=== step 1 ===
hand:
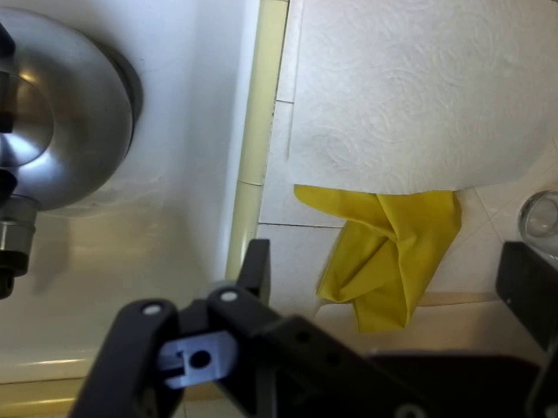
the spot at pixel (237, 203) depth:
15 inches
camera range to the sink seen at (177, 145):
20 inches
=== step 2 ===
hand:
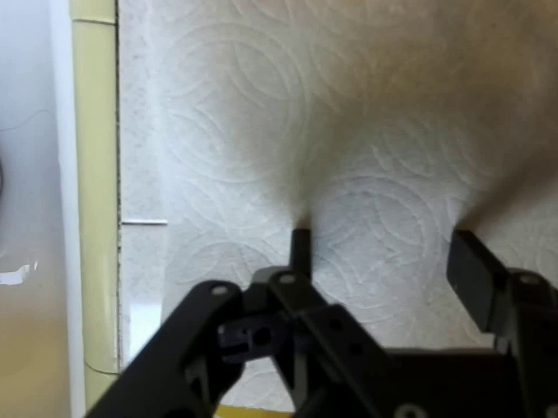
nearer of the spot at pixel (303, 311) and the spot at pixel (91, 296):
the spot at pixel (303, 311)
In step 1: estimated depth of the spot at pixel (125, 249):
21 inches
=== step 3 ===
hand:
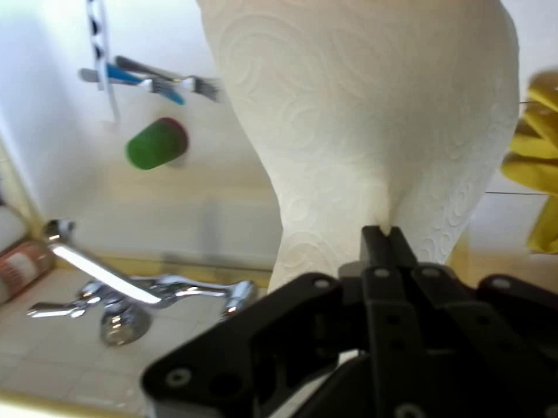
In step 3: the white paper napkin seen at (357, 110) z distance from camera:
6 inches
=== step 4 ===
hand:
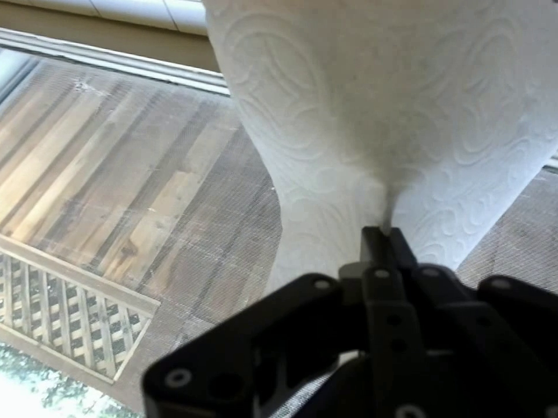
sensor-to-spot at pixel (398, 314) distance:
4 inches
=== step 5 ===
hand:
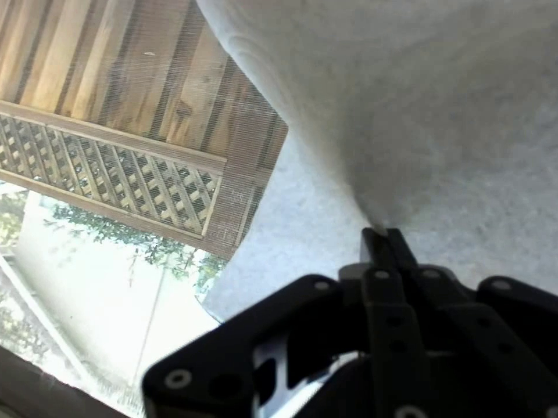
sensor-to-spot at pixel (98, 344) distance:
14 inches
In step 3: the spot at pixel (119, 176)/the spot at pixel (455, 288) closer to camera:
the spot at pixel (455, 288)
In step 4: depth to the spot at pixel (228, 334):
4 inches
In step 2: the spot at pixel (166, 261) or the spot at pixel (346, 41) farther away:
the spot at pixel (166, 261)
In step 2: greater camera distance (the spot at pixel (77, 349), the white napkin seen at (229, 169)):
the spot at pixel (77, 349)
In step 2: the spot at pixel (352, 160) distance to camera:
6 inches
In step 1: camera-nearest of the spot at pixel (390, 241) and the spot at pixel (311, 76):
the spot at pixel (311, 76)
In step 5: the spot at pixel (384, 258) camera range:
5 inches
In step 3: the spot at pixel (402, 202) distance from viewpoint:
7 inches
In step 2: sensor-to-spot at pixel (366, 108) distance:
6 inches
